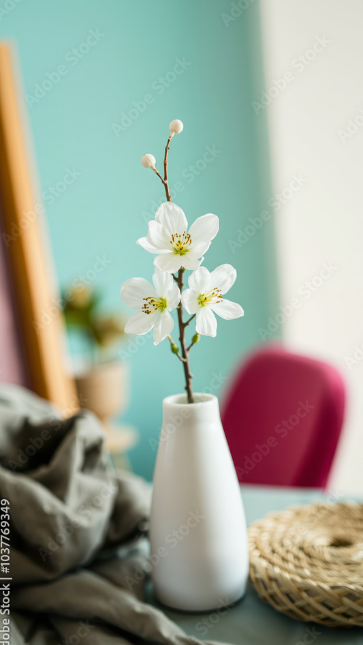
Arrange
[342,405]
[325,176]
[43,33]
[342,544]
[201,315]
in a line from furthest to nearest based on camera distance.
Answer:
[325,176] > [43,33] > [342,405] > [342,544] > [201,315]

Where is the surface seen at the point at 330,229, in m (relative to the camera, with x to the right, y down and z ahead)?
(0.60, -0.37, 2.41)

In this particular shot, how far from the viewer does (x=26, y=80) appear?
199 centimetres

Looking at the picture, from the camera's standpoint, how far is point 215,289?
0.61 m

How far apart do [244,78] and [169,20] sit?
1.23ft

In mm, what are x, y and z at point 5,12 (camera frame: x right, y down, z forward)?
(-558, -980, 1910)

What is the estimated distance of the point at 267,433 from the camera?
1406 mm

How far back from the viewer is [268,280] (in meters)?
2.63

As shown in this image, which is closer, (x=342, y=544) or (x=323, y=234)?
(x=342, y=544)

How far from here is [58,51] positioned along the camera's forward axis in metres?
2.05

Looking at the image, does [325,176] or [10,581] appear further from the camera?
[325,176]

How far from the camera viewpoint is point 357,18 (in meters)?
2.18

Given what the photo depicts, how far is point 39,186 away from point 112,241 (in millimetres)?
342

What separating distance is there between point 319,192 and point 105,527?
1936 millimetres

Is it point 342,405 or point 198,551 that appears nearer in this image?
point 198,551

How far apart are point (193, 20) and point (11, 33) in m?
0.79

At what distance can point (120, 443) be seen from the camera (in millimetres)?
1939

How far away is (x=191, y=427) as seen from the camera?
649 millimetres

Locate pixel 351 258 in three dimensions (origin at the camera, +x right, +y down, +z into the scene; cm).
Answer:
(67, -25, 238)

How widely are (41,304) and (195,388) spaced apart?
3.71ft

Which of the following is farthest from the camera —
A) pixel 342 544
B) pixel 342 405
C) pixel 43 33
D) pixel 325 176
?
pixel 325 176

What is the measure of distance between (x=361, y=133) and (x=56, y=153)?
1133 mm

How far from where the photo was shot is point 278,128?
2.49 m
